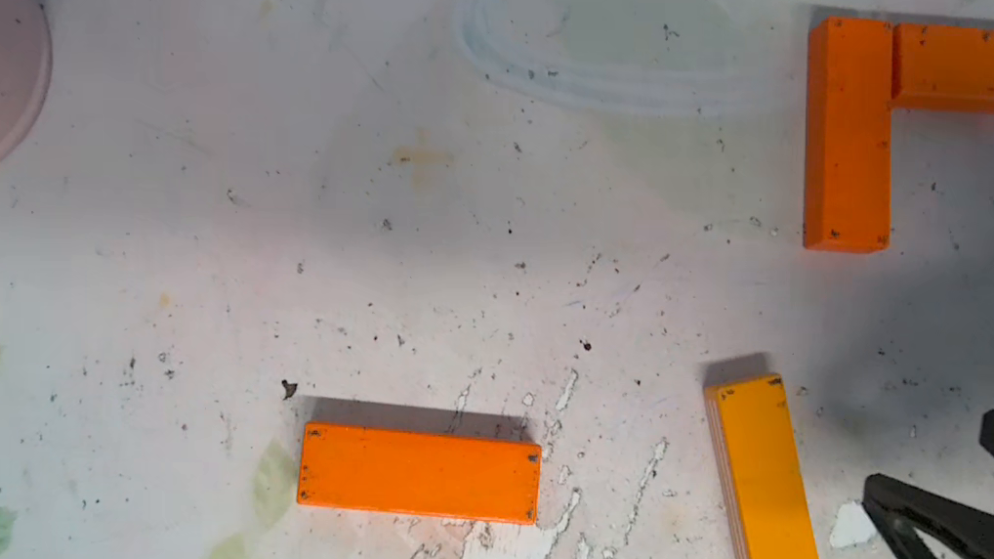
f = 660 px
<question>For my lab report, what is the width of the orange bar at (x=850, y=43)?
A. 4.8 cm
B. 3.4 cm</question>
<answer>B. 3.4 cm</answer>
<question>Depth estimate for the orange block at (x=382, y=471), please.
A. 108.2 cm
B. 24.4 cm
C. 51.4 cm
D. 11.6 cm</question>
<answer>B. 24.4 cm</answer>
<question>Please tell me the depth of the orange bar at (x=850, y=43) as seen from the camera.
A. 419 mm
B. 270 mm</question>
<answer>B. 270 mm</answer>
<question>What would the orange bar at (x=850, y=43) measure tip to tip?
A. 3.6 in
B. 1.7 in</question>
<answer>A. 3.6 in</answer>
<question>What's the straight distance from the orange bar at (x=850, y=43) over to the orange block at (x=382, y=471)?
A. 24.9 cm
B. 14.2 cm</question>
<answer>A. 24.9 cm</answer>
